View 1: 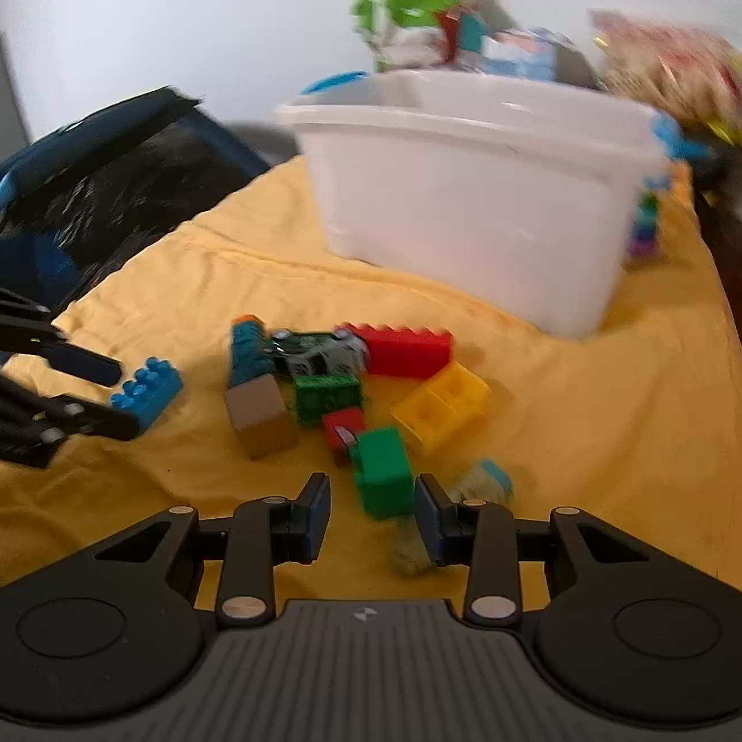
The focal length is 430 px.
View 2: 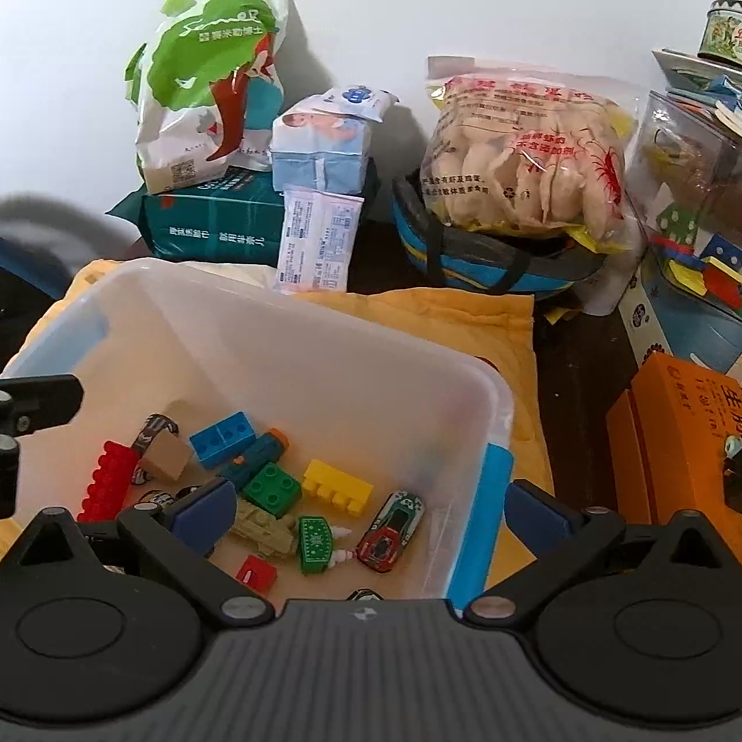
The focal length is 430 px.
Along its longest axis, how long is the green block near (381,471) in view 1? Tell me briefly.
It comes to about 4.2 cm.
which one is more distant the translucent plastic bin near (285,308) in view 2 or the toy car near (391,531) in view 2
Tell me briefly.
The toy car, I'd say.
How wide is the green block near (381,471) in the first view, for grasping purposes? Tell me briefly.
I'd say 2.5 cm.
